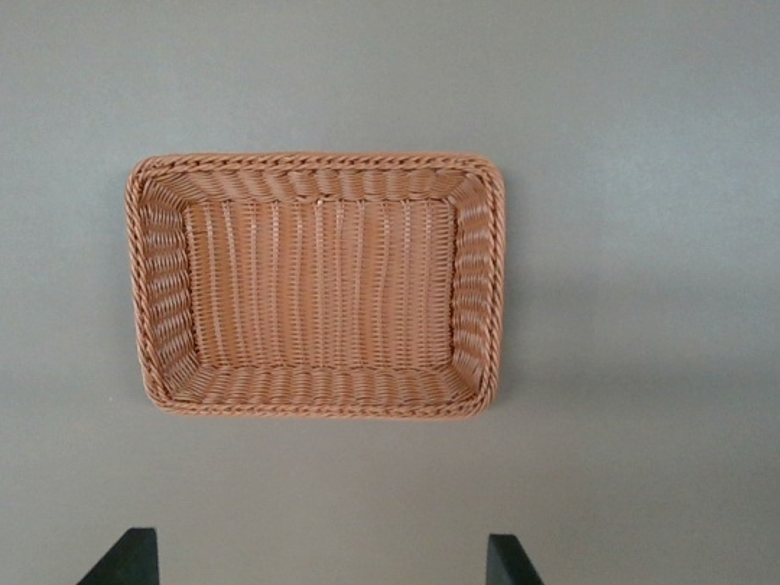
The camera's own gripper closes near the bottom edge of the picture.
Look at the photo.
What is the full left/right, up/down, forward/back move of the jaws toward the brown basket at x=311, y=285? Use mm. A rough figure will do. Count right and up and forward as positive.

(-39, 95, 426)

